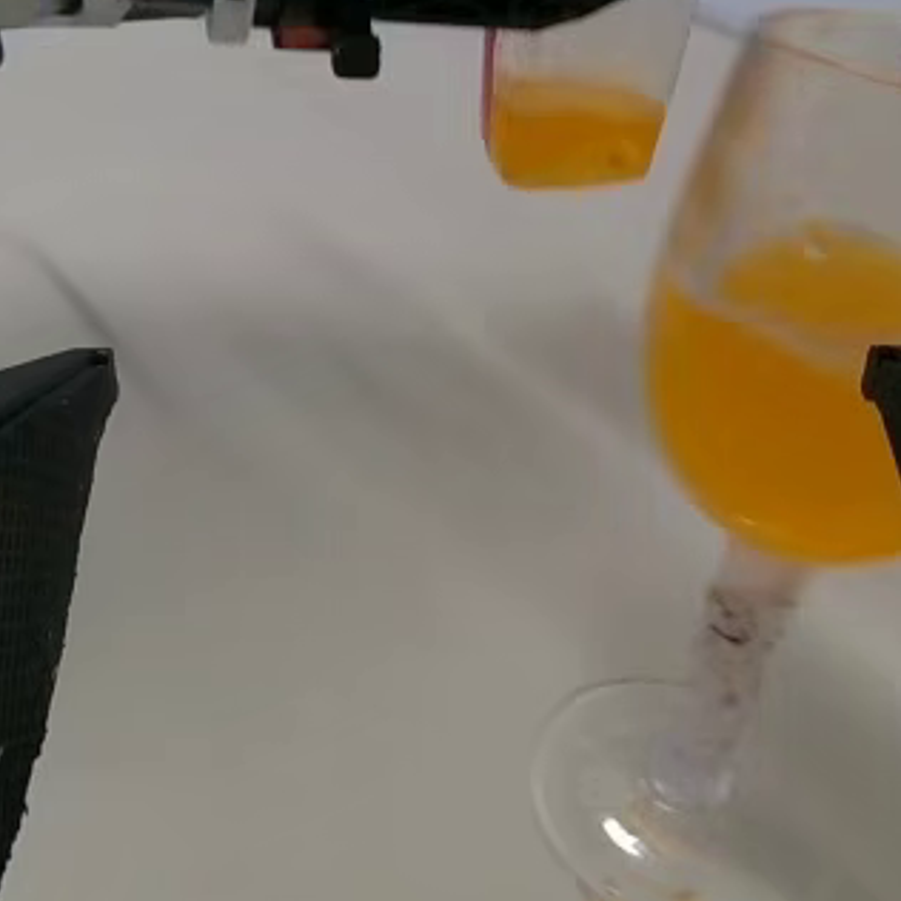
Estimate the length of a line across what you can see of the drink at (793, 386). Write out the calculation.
Real size ≈ 5.5 cm
Edges: (742, 535), (849, 228)
Size in pixels = sqrt((849 - 742)^2 + (535 - 228)^2) = 325 px
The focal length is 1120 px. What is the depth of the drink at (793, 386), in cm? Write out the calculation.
Distance from the camera = focal length * real size / size in pixels = 1120 * 5.5 / 325 = 19.0 cm
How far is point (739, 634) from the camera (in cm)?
23.0
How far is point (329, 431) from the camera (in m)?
0.35
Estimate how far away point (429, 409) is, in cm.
36.5
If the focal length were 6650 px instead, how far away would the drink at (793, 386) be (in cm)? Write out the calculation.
Distance from the camera = focal length * real size / size in pixels = 6650 * 5.5 / 325 = 112.5 cm
